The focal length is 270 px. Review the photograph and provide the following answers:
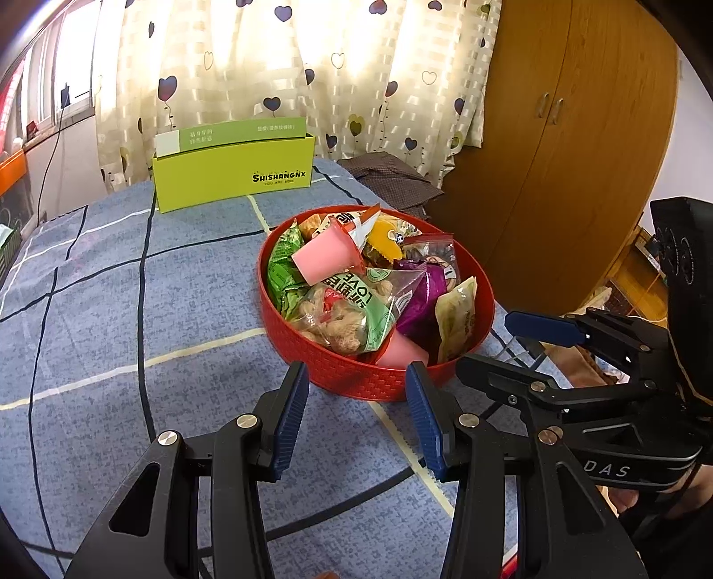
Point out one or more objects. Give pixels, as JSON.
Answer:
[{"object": "blue checked tablecloth", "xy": [111, 311]}]

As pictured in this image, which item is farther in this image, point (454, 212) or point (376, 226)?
point (454, 212)

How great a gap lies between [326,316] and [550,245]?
0.89 metres

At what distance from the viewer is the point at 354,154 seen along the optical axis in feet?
2.70

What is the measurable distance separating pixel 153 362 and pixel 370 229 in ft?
0.76

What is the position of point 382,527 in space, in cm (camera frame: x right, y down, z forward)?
(1.8, 14.9, 13.2)

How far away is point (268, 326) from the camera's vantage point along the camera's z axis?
0.21m

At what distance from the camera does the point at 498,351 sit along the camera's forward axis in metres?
0.26

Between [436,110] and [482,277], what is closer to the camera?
[482,277]

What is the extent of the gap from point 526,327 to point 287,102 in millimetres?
733

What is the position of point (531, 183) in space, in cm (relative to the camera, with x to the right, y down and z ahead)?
(59.4, -38.6, 71.8)

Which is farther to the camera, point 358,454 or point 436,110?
point 436,110

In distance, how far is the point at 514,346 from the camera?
265 millimetres

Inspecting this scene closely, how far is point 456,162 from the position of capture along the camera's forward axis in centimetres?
93.9

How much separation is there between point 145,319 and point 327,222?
7.96 inches

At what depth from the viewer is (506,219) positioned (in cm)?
85.5

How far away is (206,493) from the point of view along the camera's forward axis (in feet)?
0.42

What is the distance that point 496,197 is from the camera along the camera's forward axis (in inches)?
33.78
